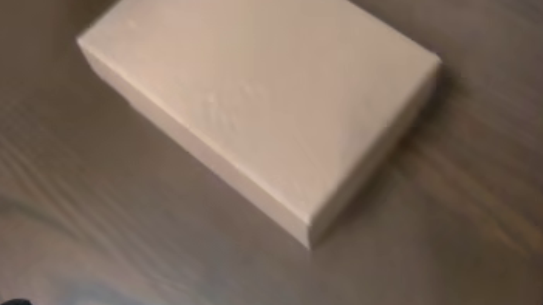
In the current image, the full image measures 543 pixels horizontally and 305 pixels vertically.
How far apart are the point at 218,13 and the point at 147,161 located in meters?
0.14

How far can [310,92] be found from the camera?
305 mm

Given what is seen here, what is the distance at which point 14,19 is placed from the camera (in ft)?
1.56

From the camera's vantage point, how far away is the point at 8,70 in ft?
1.49

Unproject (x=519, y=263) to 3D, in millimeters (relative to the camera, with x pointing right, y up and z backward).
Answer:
(179, -81, -357)

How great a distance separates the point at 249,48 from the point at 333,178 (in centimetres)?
10.1

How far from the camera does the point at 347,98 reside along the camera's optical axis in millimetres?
301

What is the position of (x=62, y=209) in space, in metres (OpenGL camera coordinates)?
(-0.166, -0.045, -0.401)

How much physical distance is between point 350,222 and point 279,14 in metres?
0.16

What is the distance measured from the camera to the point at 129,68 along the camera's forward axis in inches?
12.71

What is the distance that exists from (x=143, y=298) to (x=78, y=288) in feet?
0.17

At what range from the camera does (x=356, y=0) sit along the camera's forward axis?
1.487ft

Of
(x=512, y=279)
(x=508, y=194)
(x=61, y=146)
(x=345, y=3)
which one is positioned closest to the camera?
(x=345, y=3)

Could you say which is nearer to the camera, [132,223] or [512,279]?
[512,279]

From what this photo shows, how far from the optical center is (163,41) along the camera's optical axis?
328 millimetres

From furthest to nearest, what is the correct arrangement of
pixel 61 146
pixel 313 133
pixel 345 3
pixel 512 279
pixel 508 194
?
pixel 61 146
pixel 508 194
pixel 512 279
pixel 345 3
pixel 313 133

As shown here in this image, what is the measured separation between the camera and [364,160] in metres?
0.29

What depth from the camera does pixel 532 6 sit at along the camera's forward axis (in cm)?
43.7

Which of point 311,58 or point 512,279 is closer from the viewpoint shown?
point 311,58

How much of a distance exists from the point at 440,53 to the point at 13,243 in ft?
1.25

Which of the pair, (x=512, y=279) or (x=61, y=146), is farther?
(x=61, y=146)

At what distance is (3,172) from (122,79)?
0.17 metres

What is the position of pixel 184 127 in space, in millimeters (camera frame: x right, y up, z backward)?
(-52, 15, -306)
